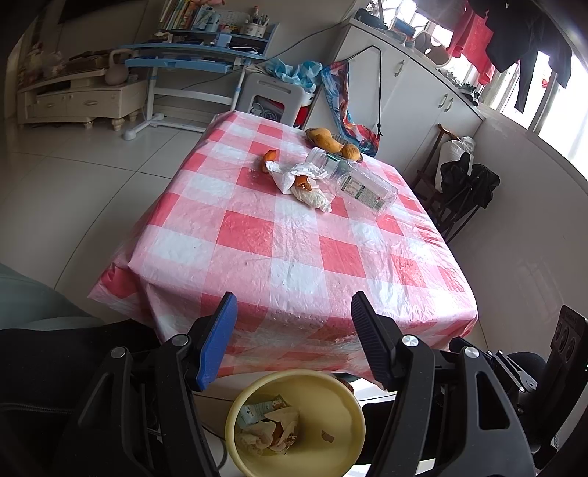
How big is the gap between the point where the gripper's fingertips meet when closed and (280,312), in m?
0.061

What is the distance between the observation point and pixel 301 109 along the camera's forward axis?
44.20 inches

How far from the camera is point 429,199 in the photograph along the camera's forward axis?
123.8cm

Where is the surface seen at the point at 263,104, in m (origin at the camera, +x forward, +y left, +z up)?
(1.124, 0.165, 0.766)

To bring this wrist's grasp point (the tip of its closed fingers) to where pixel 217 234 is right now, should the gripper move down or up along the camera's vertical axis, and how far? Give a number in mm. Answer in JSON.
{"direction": "up", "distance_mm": 39}

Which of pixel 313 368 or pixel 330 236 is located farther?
pixel 313 368

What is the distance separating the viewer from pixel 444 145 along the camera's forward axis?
1180 millimetres

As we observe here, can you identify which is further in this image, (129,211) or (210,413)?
(129,211)

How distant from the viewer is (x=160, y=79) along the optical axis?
1.037 meters

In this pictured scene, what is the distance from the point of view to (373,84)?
101.9 centimetres

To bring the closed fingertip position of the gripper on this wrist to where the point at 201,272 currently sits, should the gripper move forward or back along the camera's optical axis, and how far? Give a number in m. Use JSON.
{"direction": "forward", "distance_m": 0.046}

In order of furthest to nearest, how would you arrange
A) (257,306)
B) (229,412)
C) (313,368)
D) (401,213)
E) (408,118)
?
(408,118)
(401,213)
(313,368)
(229,412)
(257,306)

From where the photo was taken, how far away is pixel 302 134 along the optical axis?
50.8 centimetres

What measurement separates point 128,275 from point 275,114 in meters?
1.226

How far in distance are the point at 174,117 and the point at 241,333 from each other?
1638mm

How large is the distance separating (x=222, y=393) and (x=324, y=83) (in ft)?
4.515

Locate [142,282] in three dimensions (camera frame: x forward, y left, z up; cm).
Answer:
(15.5, 12.4, -3.6)

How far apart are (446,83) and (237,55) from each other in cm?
126.8

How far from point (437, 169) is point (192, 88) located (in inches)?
67.91

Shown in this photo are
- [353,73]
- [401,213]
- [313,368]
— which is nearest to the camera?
[313,368]

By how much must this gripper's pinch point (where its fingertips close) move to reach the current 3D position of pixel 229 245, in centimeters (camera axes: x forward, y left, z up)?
(7.9, 5.9, 2.9)

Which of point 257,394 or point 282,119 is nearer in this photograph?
point 257,394

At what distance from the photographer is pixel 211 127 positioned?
0.420 meters

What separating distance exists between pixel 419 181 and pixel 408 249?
139.6 cm

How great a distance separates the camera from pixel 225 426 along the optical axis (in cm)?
21.3

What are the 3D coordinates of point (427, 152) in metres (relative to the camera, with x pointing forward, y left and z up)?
(1.313, -0.959, 0.613)

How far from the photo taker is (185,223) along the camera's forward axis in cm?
20.5
